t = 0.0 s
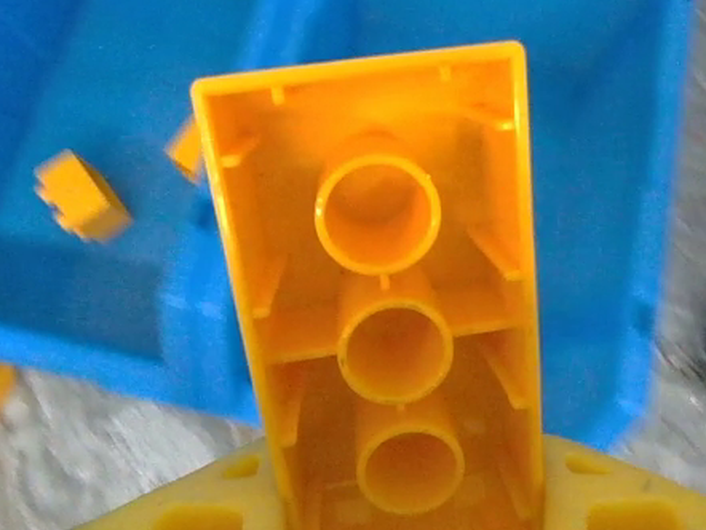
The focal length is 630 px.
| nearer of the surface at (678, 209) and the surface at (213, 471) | the surface at (213, 471) |
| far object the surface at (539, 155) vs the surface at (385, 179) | the surface at (539, 155) |
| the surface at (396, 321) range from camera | 0.082 m |
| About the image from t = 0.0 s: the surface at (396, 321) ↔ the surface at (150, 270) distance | 0.259 m |
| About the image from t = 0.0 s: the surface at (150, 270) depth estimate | 0.318 m |
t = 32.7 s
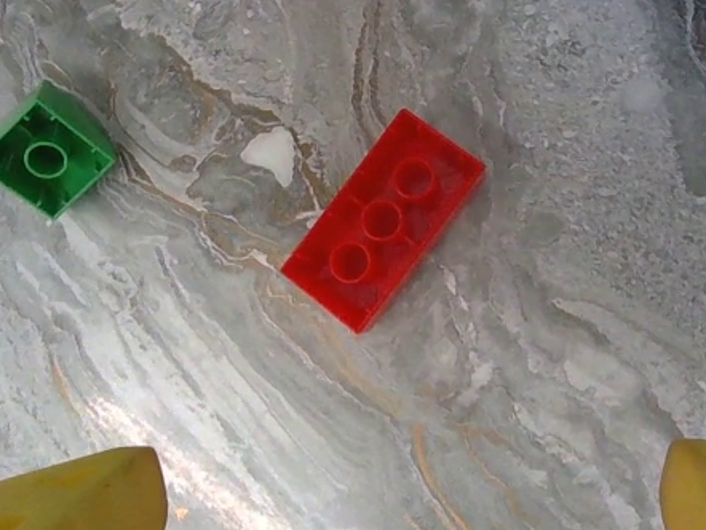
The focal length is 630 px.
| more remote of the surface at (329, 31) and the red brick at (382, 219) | the surface at (329, 31) |
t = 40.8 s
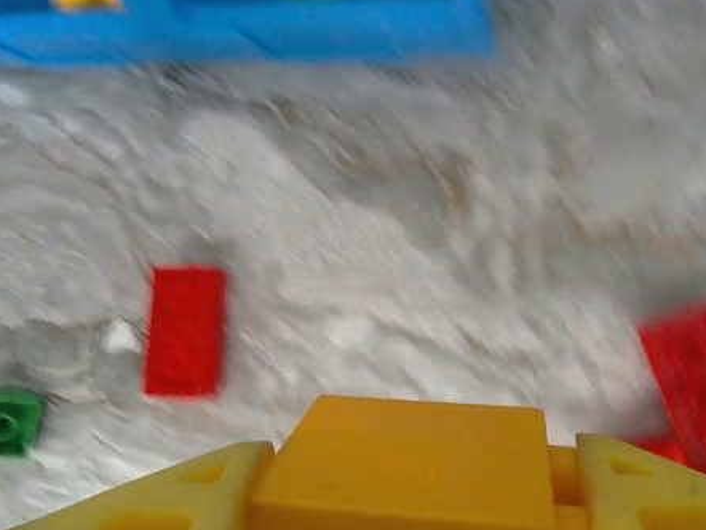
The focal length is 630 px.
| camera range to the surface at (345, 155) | 0.314 m |
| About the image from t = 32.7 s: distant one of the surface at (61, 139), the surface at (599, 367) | the surface at (61, 139) |
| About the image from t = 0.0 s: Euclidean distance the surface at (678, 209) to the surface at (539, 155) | 0.084 m |
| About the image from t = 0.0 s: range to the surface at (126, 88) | 0.338 m |
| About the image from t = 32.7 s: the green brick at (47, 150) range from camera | 0.225 m |
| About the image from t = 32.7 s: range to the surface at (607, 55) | 0.199 m |
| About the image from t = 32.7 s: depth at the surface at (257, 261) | 0.221 m |
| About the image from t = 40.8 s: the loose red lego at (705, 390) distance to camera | 0.226 m |
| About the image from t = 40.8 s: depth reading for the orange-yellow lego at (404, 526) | 0.068 m |
